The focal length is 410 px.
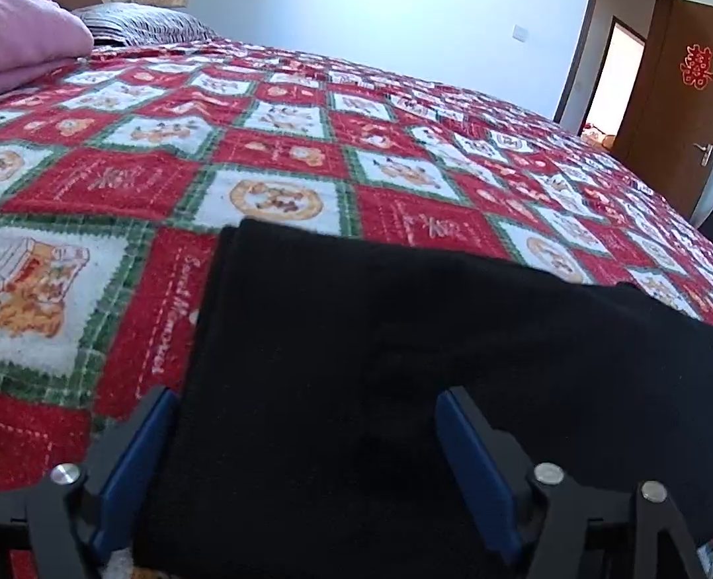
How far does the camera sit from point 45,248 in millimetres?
140

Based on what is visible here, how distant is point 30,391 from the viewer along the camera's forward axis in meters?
0.098

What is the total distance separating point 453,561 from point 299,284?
99mm

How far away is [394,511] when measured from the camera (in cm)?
9.4

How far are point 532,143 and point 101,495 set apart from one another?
87.2 centimetres

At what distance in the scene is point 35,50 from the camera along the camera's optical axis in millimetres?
346

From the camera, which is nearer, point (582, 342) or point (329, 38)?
point (582, 342)

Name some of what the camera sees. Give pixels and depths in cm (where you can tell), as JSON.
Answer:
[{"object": "brown door", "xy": [677, 98]}, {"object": "red quilt", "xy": [66, 257], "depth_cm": 14.0}]

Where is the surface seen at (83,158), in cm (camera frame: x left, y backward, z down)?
(17.2, -20.6, -8.5)

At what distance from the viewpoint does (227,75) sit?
53.0 cm

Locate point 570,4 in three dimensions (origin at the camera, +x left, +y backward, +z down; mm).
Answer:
(-1464, -1869, -1803)

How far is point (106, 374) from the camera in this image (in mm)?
112

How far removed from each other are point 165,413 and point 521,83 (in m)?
2.753

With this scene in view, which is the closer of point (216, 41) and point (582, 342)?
point (582, 342)

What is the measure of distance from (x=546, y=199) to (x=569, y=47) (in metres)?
2.501

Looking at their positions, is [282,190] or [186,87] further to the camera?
[186,87]

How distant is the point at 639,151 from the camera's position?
2.414m

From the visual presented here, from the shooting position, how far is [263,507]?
85mm
